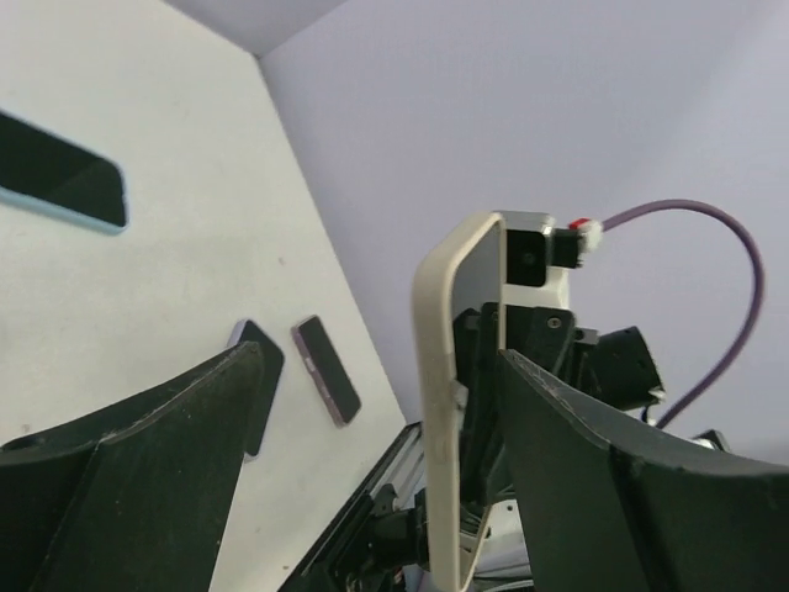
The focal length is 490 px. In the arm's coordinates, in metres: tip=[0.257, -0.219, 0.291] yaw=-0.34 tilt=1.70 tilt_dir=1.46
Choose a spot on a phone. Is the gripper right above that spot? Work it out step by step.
Phone: at (51, 178)
Where the gripper would land: (375, 357)
Offset right in the picture ≈ -0.096 m
Offset up in the picture ≈ 0.248 m
Picture right, in the arm's axes = (cos(yaw), sin(yaw)) = (cos(-0.34), sin(-0.34)) = (0.943, -0.333)
Picture up, in the arm's axes = (-sin(yaw), cos(yaw)) = (0.333, 0.943)
Move = offset right × picture right + offset up × picture up = -0.096 × (0.943, -0.333) + 0.248 × (0.333, 0.943) = (-0.008, 0.266) m
Target = tip + move = (0.257, -0.219) + (-0.008, 0.266) = (0.249, 0.047) m
Distance to move = √((-0.008)² + 0.266²) = 0.266 m
Lined up (within 0.02 m)? 0.266 ≥ 0.02, so no
